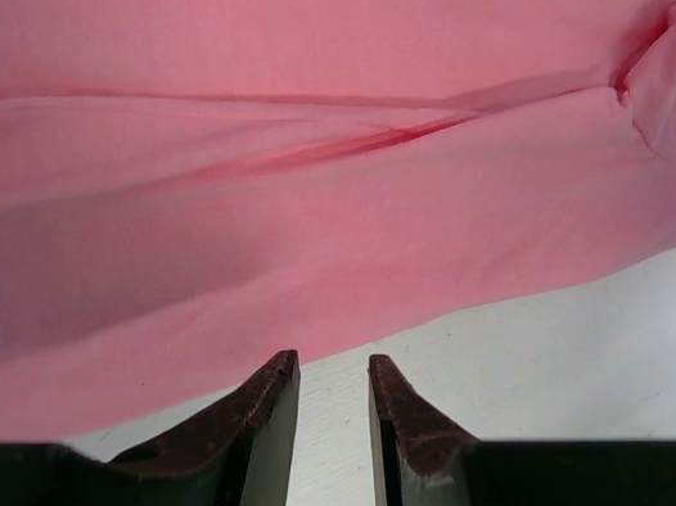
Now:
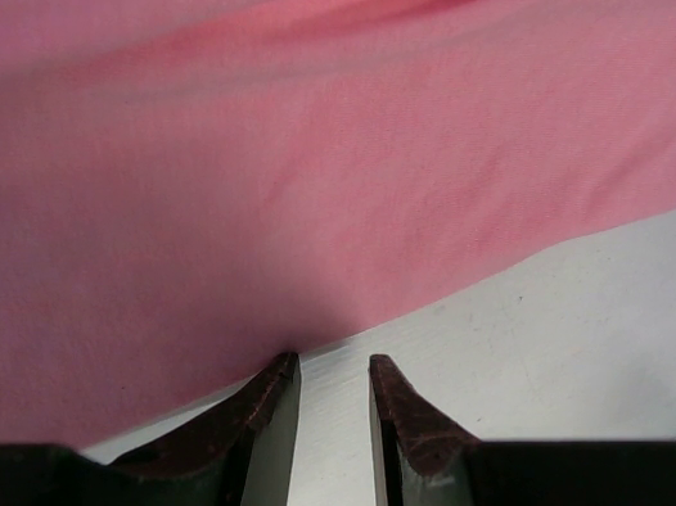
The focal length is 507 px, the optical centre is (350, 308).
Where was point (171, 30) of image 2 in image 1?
[170, 158]
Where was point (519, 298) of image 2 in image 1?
[445, 333]
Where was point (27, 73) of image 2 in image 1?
[90, 185]
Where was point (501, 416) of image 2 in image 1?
hidden
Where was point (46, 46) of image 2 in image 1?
[101, 171]
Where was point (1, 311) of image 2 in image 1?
[62, 325]
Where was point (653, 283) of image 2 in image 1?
[572, 323]
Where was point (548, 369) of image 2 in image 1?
[487, 397]
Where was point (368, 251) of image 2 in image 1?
[308, 291]
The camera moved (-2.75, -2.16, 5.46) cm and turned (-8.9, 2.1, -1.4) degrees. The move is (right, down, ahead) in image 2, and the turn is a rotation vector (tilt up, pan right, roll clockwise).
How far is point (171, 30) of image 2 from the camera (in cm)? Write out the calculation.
In image 1: (170, 158)
Lens distortion: small
Without the rotation = (170, 158) rotated by (8.9, -2.1, 1.4) degrees = (142, 59)
Shift in x = 142 - 171 = -29 px
Pixels from centre = 142 - 350 = -208 px
Depth = (focal length × move right - pixels from centre × move ahead) / shift = (507 × (-2.75) - (-208) × 5.46) / (-29) = (-1394.25 - (-1135.68)) / (-29) = -258.57 / (-29) = 8.9 cm
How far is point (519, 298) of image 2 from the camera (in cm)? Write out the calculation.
In image 1: (445, 333)
Lens distortion: small
Without the rotation = (445, 333) rotated by (8.9, -2.1, 1.4) degrees = (427, 256)
Shift in x = 427 - 519 = -92 px
Pixels from centre = 427 - 350 = 77 px
Depth = (focal length × move right - pixels from centre × move ahead) / shift = (507 × (-2.75) - 77 × 5.46) / (-92) = (-1394.25 - 420.42) / (-92) = -1814.67 / (-92) = 19.7 cm
